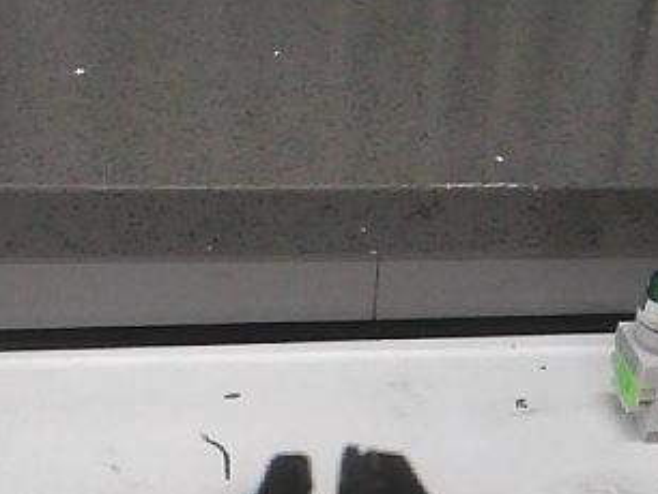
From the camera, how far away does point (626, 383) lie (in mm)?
501

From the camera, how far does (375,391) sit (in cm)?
53.2

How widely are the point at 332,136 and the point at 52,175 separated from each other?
149 millimetres

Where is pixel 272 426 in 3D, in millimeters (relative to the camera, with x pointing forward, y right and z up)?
(505, -27, -87)

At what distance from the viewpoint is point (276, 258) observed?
1.784 ft

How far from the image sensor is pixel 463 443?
50.0 centimetres

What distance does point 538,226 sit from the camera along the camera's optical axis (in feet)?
1.771

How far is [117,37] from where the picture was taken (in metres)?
0.695

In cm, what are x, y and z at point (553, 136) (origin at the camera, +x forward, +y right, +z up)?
(58.3, 12.4, 6.1)

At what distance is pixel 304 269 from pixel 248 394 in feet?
0.237

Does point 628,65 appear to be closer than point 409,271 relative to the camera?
No

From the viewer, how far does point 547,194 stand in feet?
1.742

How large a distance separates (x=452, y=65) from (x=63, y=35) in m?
0.251

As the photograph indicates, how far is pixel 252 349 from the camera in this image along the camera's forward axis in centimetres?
56.2

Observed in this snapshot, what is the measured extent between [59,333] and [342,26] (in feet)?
0.996

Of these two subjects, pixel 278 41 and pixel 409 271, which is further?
pixel 278 41

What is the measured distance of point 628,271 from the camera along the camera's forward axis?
0.574 m

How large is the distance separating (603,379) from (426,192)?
0.138m

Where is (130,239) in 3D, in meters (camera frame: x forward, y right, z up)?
(0.522, -0.098, 0.004)

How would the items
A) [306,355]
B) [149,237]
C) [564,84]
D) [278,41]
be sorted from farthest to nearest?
1. [278,41]
2. [564,84]
3. [306,355]
4. [149,237]

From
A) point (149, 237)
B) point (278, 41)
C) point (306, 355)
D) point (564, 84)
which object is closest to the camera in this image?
point (149, 237)

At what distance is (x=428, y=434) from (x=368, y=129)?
0.574 feet

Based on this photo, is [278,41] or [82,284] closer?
[82,284]
